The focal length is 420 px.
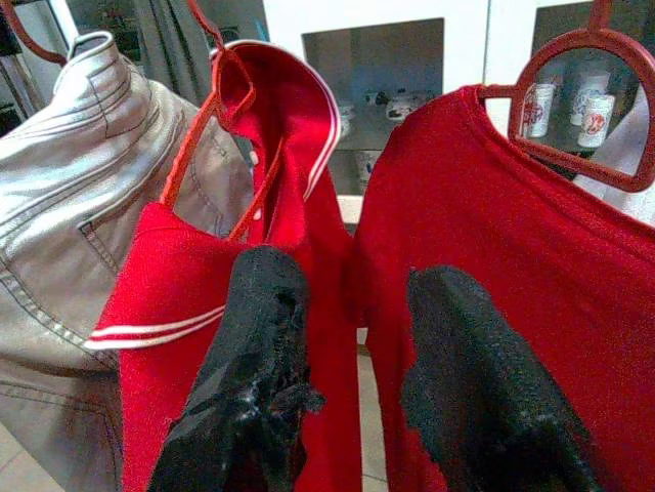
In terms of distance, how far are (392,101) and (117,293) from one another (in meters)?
0.73

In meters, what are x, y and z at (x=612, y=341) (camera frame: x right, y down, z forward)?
(0.133, 0.047, 0.193)

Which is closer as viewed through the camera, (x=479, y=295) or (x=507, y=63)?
(x=479, y=295)

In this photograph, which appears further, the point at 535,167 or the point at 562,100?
the point at 562,100

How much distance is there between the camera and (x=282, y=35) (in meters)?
0.73

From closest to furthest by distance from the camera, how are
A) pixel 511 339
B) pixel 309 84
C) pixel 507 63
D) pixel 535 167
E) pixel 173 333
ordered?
pixel 511 339
pixel 173 333
pixel 535 167
pixel 309 84
pixel 507 63

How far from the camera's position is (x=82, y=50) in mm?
284

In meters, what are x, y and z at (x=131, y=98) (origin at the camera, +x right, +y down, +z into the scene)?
(-0.146, -0.106, 0.307)

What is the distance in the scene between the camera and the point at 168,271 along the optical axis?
0.16 metres

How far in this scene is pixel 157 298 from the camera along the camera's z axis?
161 millimetres

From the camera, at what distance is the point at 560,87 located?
693mm

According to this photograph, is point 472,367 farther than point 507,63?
No

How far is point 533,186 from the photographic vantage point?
223 mm

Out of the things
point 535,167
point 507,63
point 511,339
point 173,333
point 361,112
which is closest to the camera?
point 511,339

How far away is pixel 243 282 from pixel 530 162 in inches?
7.93

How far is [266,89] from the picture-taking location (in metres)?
0.31

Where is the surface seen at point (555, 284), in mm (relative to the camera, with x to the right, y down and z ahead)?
(117, 22, 213)

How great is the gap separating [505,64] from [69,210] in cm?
62.1

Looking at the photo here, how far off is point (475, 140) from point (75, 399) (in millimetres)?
326

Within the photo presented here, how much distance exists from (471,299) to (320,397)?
3.3cm

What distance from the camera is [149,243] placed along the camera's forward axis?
6.52 inches

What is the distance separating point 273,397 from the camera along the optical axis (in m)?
0.06
